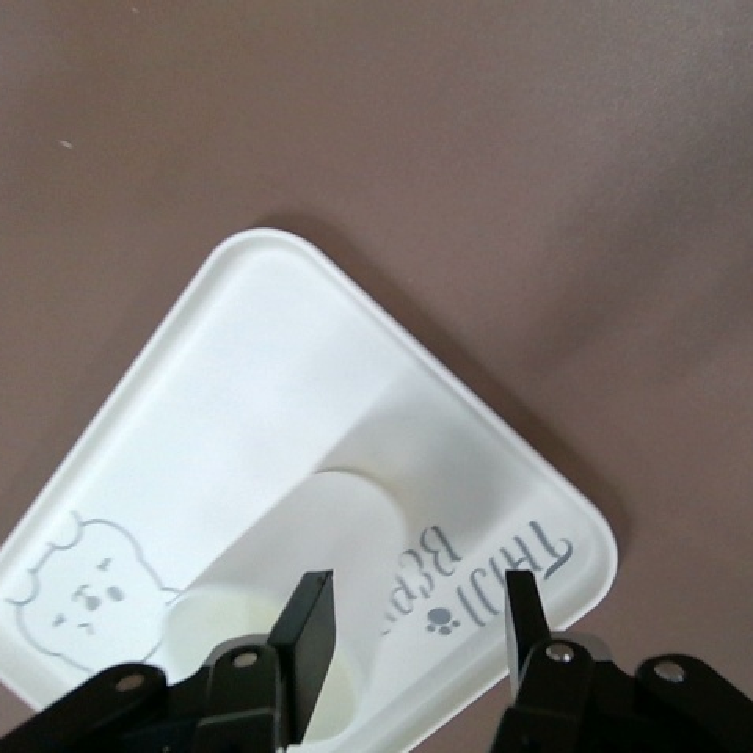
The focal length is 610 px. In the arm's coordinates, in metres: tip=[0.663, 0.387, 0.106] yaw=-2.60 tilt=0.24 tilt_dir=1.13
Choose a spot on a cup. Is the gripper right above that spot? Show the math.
Cup: at (342, 524)
Going straight down, the gripper lands at: (477, 460)
Error right in the image ≈ -0.049 m
Error up in the image ≈ -0.017 m
Image right, in the arm's axes = (cos(yaw), sin(yaw)) = (cos(-2.60), sin(-2.60)) = (-0.857, -0.516)
Image up, in the arm's axes = (-sin(yaw), cos(yaw)) = (0.516, -0.857)
Move = error right · image right + error up · image up = -0.049 · (-0.857, -0.516) + (-0.017) · (0.516, -0.857) = (0.033, 0.040) m
Target = tip + move = (0.663, 0.387) + (0.033, 0.040) = (0.696, 0.427) m
Distance to move = √(0.033² + 0.040²) = 0.052 m
Lined up (within 0.02 m)? 0.052 ≥ 0.02, so no
